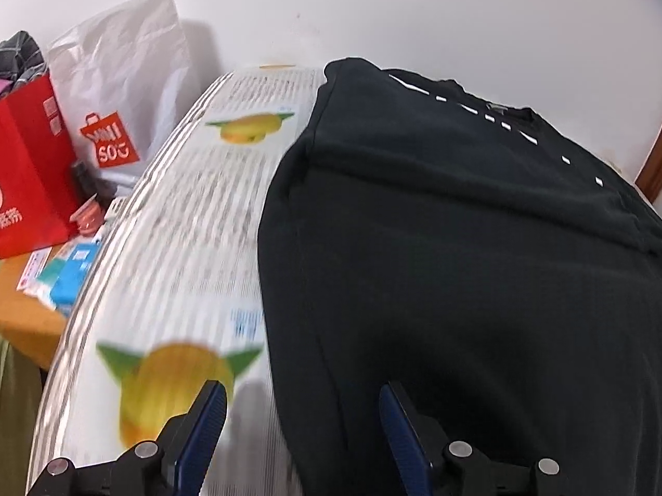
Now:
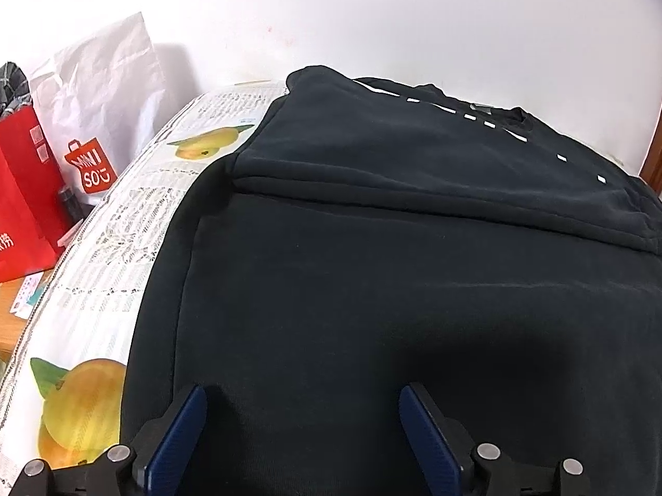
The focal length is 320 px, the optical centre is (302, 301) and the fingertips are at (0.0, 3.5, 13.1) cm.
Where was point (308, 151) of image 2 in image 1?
[368, 138]
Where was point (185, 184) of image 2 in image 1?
[234, 168]
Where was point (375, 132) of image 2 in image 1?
[417, 127]
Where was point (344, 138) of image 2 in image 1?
[394, 129]
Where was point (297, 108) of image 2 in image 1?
[348, 98]
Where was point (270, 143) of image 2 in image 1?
[335, 129]
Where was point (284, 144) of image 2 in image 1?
[346, 130]
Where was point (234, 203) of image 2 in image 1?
[309, 178]
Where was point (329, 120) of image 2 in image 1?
[381, 115]
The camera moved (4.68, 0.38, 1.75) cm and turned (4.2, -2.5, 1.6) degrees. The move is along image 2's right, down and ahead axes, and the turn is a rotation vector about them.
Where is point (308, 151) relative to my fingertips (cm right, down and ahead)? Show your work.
Match in image 1: (368, 138)
Lens distortion: too large to triangulate
Depth ~ 19.9 cm
Right of the camera ~ 0.4 cm
Down from the camera ~ -10.2 cm
From the fingertips = (right, down, depth) - fingertips = (0.4, -10.2, 19.9) - (0.0, 3.5, 13.1) = (0.4, -13.7, 6.8) cm
Would closing now pinch that exact spot? no
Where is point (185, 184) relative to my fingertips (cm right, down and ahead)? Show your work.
Match in image 1: (234, 168)
Lens distortion: too large to triangulate
Depth ~ 22.2 cm
Right of the camera ~ -9.0 cm
Down from the camera ~ -9.0 cm
From the fingertips = (right, down, depth) - fingertips = (-9.0, -9.0, 22.2) - (0.0, 3.5, 13.1) = (-9.0, -12.5, 9.1) cm
Would closing now pinch that exact spot? no
